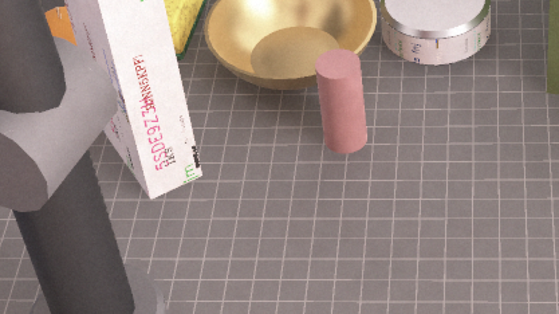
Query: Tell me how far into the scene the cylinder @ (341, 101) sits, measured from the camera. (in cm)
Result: 94.4 cm
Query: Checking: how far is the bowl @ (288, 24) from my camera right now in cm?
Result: 108.1 cm
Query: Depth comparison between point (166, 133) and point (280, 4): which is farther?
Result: Point (280, 4)
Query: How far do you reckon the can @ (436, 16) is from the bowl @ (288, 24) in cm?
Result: 12.5 cm
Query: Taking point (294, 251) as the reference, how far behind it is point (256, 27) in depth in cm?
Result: 15.5 cm
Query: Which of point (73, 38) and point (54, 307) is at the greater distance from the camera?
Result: Point (73, 38)
